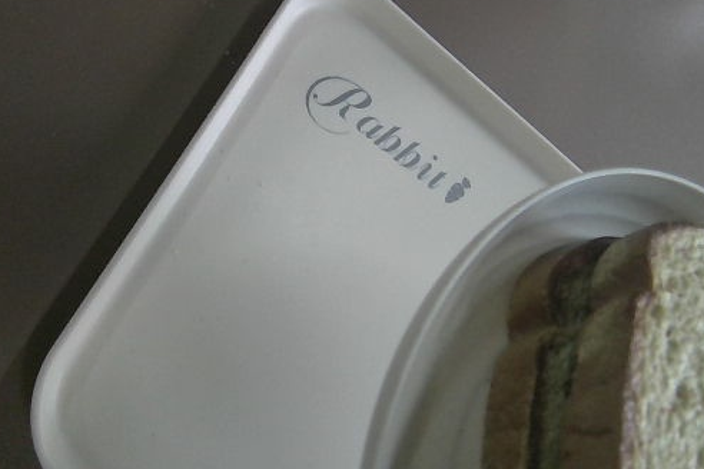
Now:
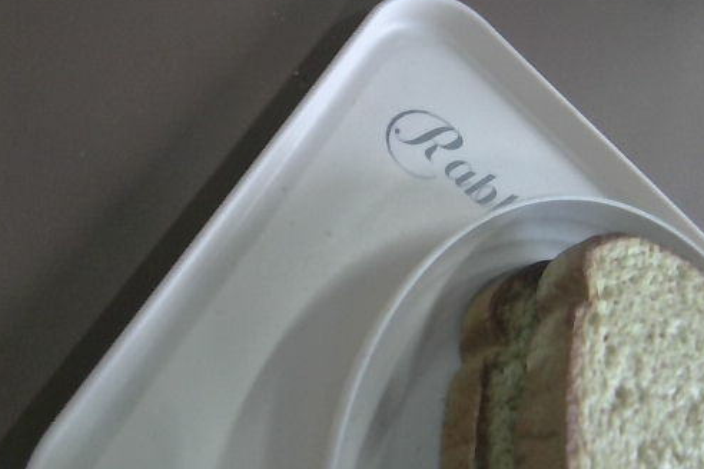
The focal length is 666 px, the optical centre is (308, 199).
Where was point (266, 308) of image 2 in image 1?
[214, 250]
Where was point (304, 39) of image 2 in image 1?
[231, 22]
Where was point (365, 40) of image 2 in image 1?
[283, 21]
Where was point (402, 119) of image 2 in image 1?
[319, 85]
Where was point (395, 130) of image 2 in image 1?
[313, 95]
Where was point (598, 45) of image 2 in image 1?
[490, 4]
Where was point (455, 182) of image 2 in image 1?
[366, 135]
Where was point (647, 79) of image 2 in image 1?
[533, 32]
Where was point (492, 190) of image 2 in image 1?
[398, 141]
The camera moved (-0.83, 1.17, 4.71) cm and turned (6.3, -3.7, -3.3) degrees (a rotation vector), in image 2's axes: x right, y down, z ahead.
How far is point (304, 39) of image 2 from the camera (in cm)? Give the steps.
Same point in image 1: (231, 22)
Lens distortion: small
With the camera's turn undone = (231, 22) rotated by (-6.3, 3.7, 3.3) degrees = (284, 96)
Disparity in y = 96 - 39 = 57 px
Pixels from centre = 96 - 199 = -103 px
Depth = (focal length · move down - pixels from centre · move ahead) / disparity = (666 · 1.17 - (-103) · 4.71) / 57 = (779.22 - (-485.13)) / 57 = 1264.35 / 57 = 22.2 cm
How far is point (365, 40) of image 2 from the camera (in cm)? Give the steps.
Same point in image 1: (283, 21)
Lens distortion: small
With the camera's turn undone = (283, 21) rotated by (-6.3, 3.7, 3.3) degrees = (334, 98)
Disparity in y = 98 - 40 = 58 px
Pixels from centre = 98 - 199 = -101 px
Depth = (focal length · move down - pixels from centre · move ahead) / disparity = (666 · 1.17 - (-101) · 4.71) / 58 = (779.22 - (-475.71)) / 58 = 1254.93 / 58 = 21.6 cm
